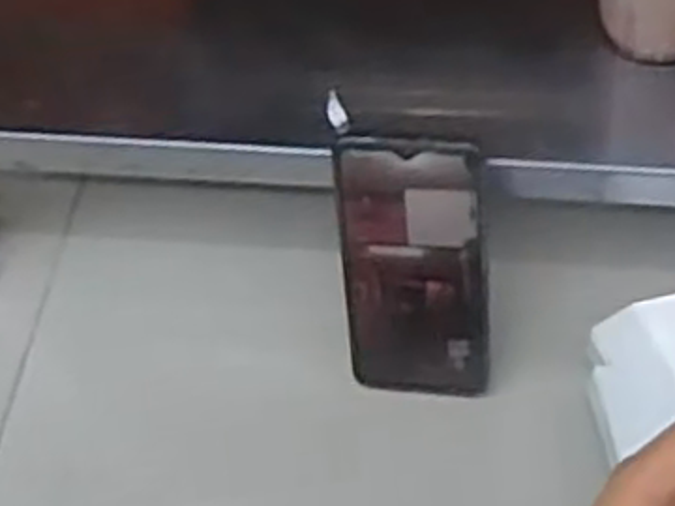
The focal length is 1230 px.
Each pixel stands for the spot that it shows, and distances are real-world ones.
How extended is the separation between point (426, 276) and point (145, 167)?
0.162 meters

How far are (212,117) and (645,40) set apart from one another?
236 mm

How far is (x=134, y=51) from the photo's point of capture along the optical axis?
0.707 metres

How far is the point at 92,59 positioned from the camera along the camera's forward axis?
0.705 metres

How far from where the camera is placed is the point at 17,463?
707mm

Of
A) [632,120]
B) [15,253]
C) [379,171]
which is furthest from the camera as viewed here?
[15,253]

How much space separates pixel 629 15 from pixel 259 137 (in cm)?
20.9

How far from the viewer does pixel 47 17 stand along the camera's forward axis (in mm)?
719

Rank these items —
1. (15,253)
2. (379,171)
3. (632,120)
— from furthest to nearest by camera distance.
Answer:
(15,253) > (632,120) > (379,171)

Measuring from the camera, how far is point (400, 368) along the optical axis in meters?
0.667

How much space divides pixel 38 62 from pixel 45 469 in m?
0.225

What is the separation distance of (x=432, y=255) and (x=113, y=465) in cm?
22.2

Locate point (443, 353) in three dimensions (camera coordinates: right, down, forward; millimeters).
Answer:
(57, 54, 663)

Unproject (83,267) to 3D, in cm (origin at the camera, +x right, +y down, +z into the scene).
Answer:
(-15.0, 0.8, 75.5)

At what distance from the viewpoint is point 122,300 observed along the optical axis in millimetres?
749

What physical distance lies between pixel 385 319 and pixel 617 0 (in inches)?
8.03

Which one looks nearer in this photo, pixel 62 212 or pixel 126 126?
pixel 126 126

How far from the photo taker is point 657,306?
2.191 feet

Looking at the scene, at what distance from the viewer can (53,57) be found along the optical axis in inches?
27.76

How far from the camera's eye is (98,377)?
731 mm

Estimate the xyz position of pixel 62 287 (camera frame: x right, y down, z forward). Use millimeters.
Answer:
(-162, 21, 755)

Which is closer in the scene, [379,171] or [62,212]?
[379,171]
